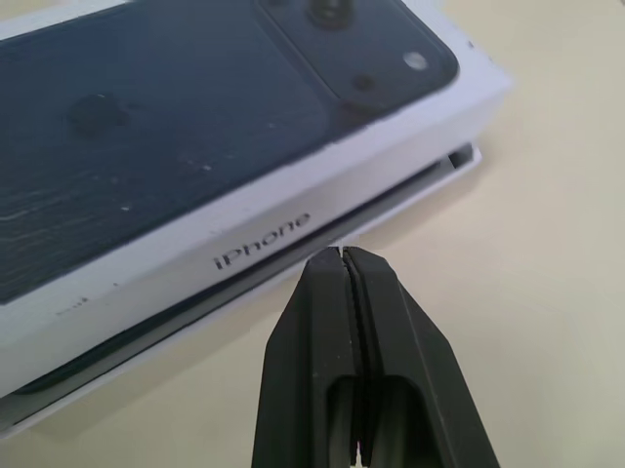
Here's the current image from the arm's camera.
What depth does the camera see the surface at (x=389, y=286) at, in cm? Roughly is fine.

7 centimeters

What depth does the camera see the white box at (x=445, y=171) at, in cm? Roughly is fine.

16 centimeters

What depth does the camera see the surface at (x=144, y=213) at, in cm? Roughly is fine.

10 centimeters

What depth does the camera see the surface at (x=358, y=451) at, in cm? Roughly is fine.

7 centimeters

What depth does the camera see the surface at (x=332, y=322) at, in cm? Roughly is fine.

7 centimeters

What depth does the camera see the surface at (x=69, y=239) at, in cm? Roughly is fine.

10 centimeters

